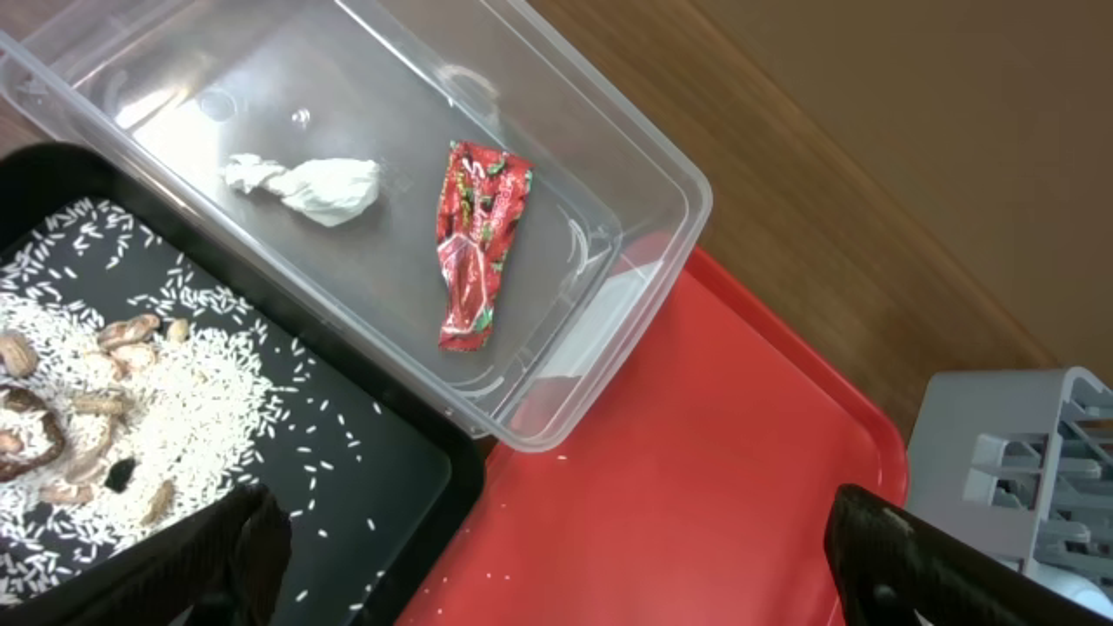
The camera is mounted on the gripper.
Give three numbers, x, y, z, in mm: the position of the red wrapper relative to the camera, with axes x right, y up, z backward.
(-44, 89, -364)
